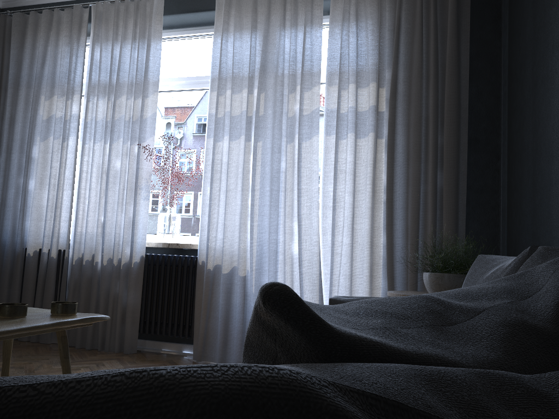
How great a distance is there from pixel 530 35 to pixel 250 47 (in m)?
1.87

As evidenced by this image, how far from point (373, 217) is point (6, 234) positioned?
3027mm

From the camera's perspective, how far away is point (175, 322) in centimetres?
353

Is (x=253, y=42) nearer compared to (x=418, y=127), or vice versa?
(x=418, y=127)

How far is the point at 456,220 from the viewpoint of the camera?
3047 millimetres

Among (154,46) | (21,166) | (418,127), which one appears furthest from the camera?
(21,166)

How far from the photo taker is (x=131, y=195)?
369 centimetres

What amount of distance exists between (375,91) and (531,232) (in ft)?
4.76

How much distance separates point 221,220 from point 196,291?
0.55 metres

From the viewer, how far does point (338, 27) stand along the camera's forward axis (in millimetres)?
3422

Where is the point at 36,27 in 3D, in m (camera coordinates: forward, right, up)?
(4.17, -2.09, 1.64)

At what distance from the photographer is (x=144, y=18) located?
3847 mm

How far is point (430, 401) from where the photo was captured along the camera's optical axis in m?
0.30

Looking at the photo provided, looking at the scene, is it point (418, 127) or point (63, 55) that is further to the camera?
point (63, 55)

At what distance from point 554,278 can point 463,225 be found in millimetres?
2603

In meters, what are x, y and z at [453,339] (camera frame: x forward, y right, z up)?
(0.48, 0.17, -0.12)

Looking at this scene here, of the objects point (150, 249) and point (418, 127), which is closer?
point (418, 127)

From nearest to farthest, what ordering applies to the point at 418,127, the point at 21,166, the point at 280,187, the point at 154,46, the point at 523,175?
the point at 523,175, the point at 418,127, the point at 280,187, the point at 154,46, the point at 21,166

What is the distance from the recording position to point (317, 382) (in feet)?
0.84

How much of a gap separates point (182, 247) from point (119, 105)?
1.24m

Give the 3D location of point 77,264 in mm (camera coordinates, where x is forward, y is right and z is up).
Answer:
(3767, -1570, -371)

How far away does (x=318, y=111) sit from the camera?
11.1 ft

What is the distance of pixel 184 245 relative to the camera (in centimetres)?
369
